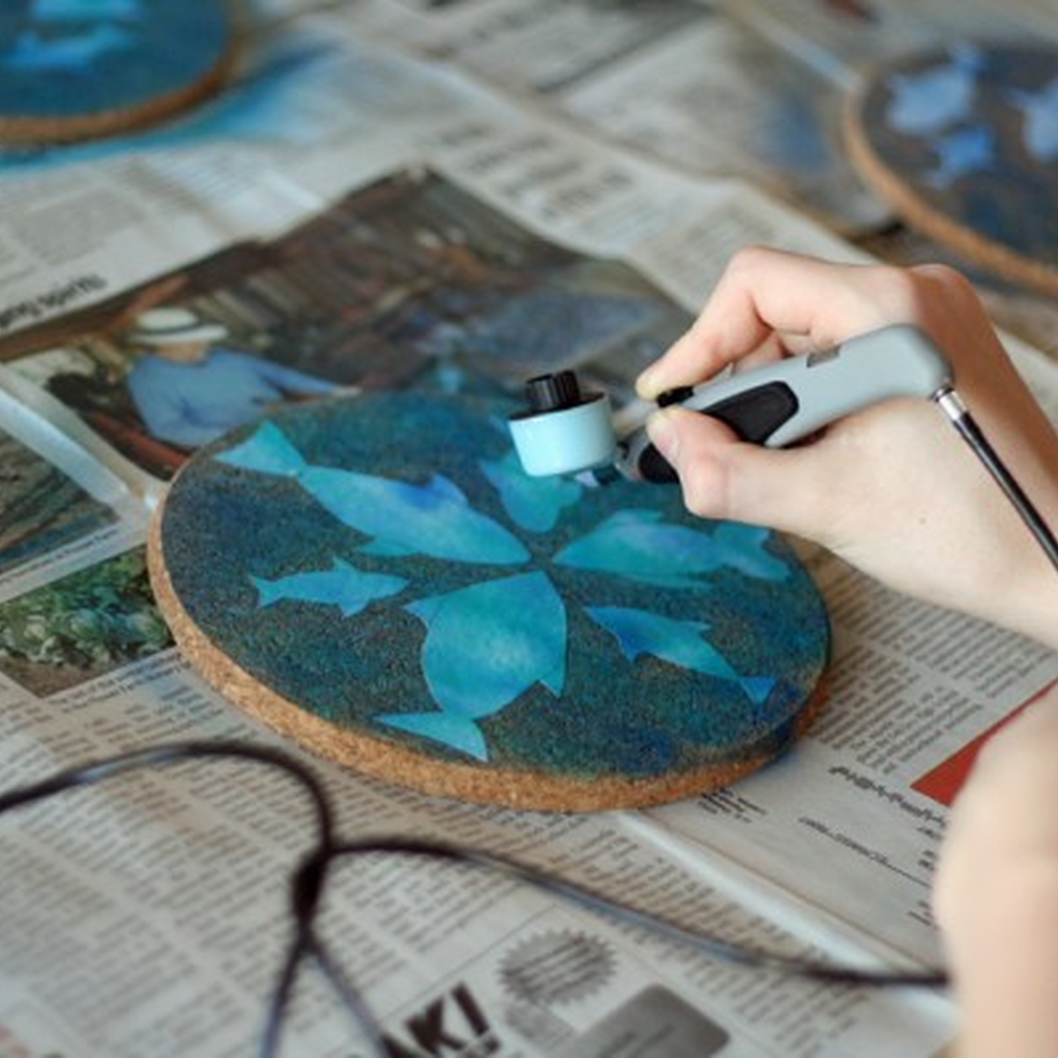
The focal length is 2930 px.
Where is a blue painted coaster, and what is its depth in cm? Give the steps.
Location: (480, 612)
Edges: (157, 527), (818, 696)
Size in the image = √((818 - 157)² + (696 - 527)²) = 682 px
Physical size ≈ 18.8 cm
Distance from the camera = focal length × physical size / size in the image = 2930 × 18.8 / 682 = 80.8 cm
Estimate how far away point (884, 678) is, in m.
0.853
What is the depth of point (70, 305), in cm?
94.1
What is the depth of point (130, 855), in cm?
73.7
